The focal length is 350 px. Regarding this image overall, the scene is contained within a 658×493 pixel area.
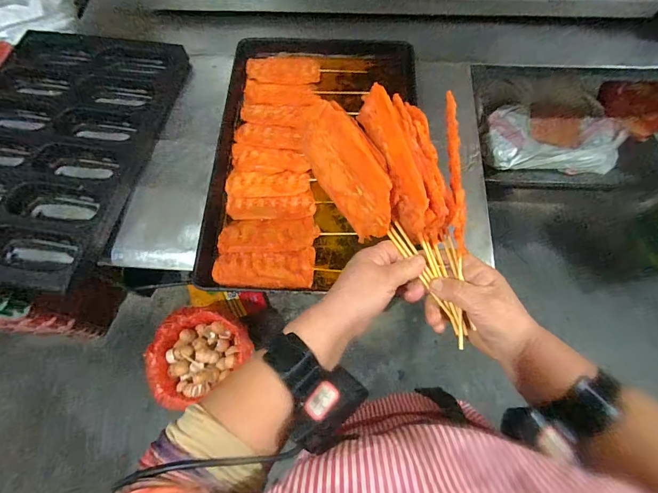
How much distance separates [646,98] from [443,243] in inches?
56.82

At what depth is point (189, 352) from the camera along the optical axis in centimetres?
111.9

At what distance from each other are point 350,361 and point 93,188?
0.968 m

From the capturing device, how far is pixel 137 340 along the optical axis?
4.613ft

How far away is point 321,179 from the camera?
448mm

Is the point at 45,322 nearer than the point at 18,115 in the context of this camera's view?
No

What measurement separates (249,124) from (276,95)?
9.9 centimetres

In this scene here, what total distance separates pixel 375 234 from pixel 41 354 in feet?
5.126

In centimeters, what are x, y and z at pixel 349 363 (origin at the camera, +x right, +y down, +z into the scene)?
(7.5, 42.8, 129.7)

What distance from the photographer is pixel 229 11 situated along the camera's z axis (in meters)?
1.062

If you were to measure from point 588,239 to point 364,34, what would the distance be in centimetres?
120.6

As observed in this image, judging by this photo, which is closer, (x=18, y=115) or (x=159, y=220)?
(x=159, y=220)

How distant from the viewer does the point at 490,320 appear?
1.087 ft

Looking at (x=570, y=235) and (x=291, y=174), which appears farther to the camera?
(x=570, y=235)

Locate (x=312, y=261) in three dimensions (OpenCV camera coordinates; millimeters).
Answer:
(-31, 28, 650)

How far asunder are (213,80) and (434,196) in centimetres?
71.7

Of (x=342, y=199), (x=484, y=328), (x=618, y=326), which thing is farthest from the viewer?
(x=618, y=326)

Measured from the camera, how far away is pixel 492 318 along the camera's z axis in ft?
1.084

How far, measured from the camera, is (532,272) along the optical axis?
153.3cm

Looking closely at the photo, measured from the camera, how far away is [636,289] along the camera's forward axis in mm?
1509

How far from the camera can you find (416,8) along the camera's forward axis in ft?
3.586

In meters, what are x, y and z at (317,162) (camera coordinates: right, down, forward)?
(-0.015, -0.106, 0.447)

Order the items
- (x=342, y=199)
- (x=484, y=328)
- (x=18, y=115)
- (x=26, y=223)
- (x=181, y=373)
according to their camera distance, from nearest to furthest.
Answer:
(x=484, y=328)
(x=342, y=199)
(x=26, y=223)
(x=18, y=115)
(x=181, y=373)
